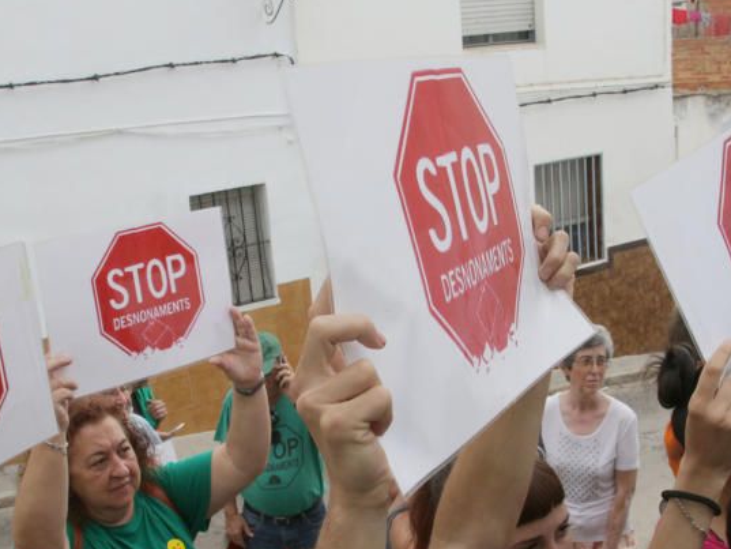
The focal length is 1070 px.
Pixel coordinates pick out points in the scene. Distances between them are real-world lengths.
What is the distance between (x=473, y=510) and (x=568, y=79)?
11.6 metres

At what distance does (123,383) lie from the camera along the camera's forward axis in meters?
3.57

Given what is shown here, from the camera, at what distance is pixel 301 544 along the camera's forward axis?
502cm

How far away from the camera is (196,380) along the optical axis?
1040 cm

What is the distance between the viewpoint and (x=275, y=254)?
36.2ft

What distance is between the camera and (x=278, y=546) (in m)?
5.00

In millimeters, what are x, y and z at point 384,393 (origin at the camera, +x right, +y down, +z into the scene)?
(25, 156, 1399)

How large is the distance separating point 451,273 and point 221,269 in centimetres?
237

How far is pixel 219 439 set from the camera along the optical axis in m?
5.08

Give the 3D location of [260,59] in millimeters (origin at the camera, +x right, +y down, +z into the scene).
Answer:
(-1029, -2110, 10681)

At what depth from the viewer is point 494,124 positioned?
1.94m

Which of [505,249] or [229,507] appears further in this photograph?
[229,507]

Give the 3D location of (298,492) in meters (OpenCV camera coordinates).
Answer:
(-0.31, 1.02, 4.95)

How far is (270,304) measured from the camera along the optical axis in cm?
1097

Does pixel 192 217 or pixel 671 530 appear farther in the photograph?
pixel 192 217

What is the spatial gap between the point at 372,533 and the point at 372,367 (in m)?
0.23

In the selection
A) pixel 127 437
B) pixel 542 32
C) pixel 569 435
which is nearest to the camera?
pixel 127 437

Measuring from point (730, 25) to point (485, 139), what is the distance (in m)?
28.8

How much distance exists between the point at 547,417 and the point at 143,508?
2407 millimetres

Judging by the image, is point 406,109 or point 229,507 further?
point 229,507

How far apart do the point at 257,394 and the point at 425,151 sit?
1.87 meters

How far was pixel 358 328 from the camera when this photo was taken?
1.44 metres

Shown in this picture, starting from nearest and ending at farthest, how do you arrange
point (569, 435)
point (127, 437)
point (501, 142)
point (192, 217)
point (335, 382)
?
point (335, 382) → point (501, 142) → point (127, 437) → point (192, 217) → point (569, 435)
